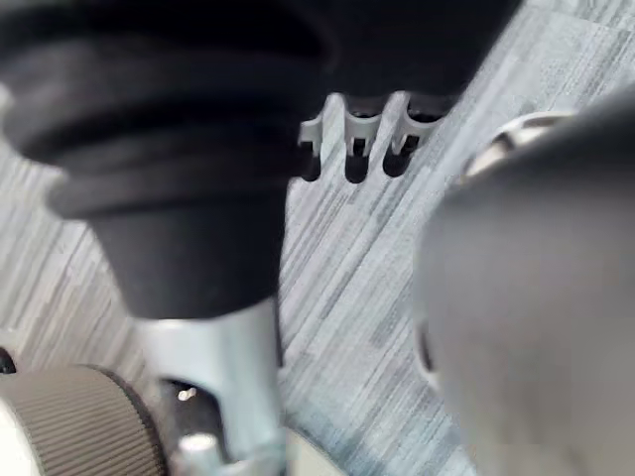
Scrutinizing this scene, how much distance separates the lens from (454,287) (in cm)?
11.2

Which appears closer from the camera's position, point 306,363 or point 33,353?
point 306,363

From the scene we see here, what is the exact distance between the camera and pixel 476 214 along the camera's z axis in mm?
108

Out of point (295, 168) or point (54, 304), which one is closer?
point (295, 168)

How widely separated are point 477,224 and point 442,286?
0.090 ft

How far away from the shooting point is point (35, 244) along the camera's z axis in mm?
1114

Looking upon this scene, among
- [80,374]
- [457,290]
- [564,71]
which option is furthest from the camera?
[80,374]

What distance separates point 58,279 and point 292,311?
901mm

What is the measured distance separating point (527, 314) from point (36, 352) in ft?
4.53

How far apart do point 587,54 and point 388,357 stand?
619 millimetres

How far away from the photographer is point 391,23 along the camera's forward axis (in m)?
0.05

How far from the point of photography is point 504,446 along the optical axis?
90 mm

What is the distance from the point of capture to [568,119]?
11.0 cm

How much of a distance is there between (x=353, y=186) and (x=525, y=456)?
584 mm

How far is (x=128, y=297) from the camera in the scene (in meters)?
0.06

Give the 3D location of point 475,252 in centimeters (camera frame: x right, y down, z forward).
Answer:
(5.8, 0.1, 10.4)

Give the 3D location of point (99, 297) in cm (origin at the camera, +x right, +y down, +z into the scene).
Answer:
(-63.4, 14.5, 90.3)

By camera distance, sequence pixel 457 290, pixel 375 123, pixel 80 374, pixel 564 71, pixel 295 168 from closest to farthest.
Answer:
1. pixel 295 168
2. pixel 457 290
3. pixel 375 123
4. pixel 564 71
5. pixel 80 374

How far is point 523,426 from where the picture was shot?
0.212ft

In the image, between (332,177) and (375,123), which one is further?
(332,177)

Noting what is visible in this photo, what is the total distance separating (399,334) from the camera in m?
0.54

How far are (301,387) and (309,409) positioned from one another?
4.2 centimetres

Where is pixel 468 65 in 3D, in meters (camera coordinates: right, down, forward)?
(0.036, -0.042, 0.068)
